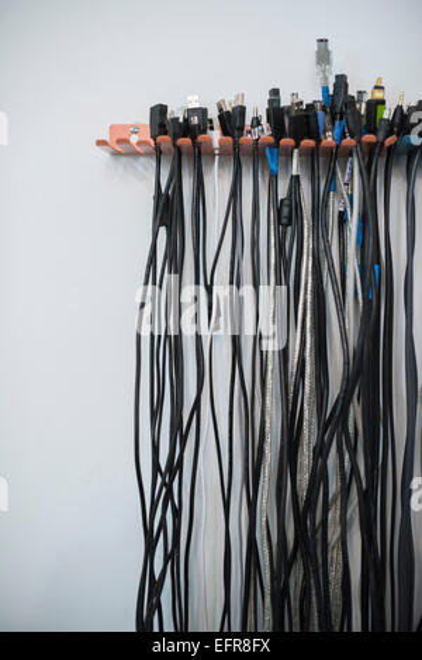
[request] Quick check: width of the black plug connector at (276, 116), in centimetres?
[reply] Around 1.5 centimetres.
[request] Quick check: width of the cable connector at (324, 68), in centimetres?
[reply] Around 1.5 centimetres.
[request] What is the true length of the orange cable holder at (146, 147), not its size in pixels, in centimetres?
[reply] Around 30.2 centimetres.
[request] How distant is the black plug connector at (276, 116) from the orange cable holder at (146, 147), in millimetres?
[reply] Around 135 millimetres.
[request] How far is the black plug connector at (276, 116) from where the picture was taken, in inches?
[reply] Around 16.8 inches.
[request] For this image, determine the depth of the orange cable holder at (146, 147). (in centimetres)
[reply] Around 46.5 centimetres.
